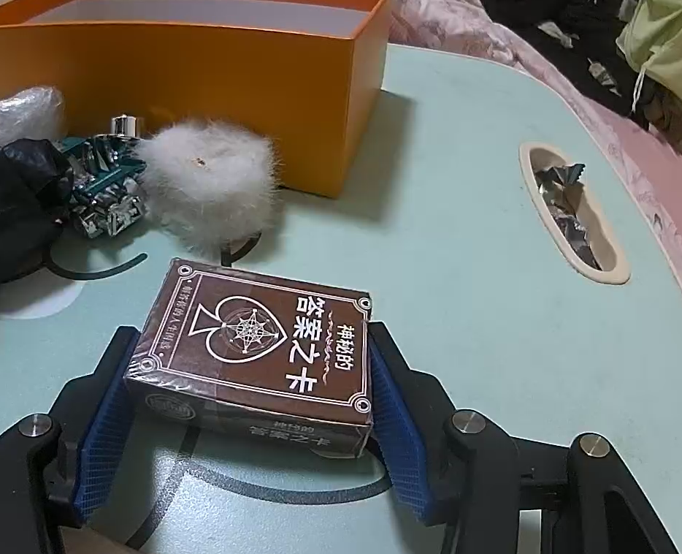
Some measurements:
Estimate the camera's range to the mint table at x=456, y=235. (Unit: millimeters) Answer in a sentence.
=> Measured from the camera, the mint table at x=456, y=235 is 177 mm away.
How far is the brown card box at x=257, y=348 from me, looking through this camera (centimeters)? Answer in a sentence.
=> In camera coordinates, the brown card box at x=257, y=348 has a depth of 10.2 cm.
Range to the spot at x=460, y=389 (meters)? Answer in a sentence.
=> The camera sees the spot at x=460, y=389 at a depth of 0.129 m.
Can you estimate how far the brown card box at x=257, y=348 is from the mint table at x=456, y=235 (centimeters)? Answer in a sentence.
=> The mint table at x=456, y=235 and the brown card box at x=257, y=348 are 10.4 cm apart.
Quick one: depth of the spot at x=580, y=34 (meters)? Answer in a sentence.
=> The spot at x=580, y=34 is at a depth of 0.932 m.
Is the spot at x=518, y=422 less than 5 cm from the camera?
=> no
